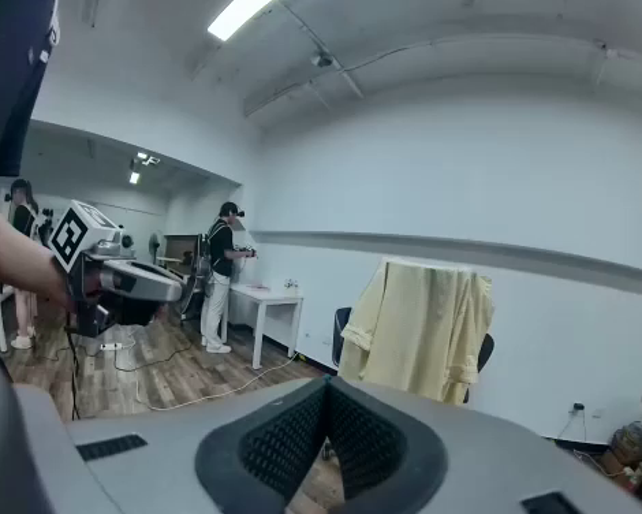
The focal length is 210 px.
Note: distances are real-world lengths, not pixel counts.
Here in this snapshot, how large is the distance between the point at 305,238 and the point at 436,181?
4.987ft

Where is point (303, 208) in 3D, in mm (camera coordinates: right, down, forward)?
(-197, -557, 2359)

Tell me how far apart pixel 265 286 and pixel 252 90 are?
2746mm

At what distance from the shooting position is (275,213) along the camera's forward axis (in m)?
2.666

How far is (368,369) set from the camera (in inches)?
20.27

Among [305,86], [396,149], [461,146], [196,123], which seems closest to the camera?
[461,146]

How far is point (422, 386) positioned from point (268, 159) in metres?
3.238

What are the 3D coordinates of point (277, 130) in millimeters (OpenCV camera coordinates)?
(-658, -1914, 2901)

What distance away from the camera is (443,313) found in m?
0.475

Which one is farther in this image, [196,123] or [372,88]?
[196,123]

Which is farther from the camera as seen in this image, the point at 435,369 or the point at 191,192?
the point at 191,192

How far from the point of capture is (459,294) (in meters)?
0.462

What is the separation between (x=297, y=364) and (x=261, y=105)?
3304 mm

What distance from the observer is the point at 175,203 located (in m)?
5.702

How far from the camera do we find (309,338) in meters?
2.259

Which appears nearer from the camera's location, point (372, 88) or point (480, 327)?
point (480, 327)

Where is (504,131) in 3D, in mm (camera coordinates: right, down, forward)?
(1405, -1021, 1162)

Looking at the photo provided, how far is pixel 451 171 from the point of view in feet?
4.663

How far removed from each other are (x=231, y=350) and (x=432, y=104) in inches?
132.39

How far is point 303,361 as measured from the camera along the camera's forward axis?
2240mm

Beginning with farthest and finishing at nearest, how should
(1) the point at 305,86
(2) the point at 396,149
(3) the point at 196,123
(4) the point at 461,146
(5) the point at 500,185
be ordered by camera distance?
1. (3) the point at 196,123
2. (1) the point at 305,86
3. (2) the point at 396,149
4. (4) the point at 461,146
5. (5) the point at 500,185

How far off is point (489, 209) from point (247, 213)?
114.48 inches

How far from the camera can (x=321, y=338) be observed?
7.073 ft
